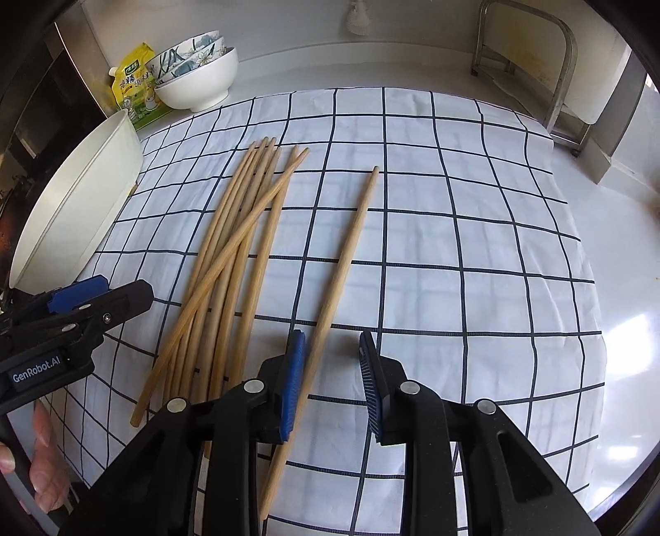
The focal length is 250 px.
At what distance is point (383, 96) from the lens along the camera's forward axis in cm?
19.1

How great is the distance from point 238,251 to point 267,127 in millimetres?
150

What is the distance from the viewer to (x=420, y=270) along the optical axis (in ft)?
0.46

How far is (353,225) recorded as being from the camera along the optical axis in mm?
157

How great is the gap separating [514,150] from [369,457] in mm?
271

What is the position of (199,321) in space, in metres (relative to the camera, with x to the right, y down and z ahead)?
(-0.080, 0.025, 0.139)

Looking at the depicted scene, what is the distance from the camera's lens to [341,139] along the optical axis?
0.20 metres

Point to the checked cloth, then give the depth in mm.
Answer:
(474, 248), 141 mm

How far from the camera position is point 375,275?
14.3 cm

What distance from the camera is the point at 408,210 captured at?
158 millimetres

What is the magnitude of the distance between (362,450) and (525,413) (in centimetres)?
9.4

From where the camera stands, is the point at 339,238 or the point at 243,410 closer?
the point at 243,410

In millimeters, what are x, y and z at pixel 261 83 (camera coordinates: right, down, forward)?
(-111, -314, 300)

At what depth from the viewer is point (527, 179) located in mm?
161

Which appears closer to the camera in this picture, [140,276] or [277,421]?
[277,421]

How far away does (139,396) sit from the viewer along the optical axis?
12.5 centimetres

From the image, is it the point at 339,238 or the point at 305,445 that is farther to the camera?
the point at 339,238

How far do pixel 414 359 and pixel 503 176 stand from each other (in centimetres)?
17.0
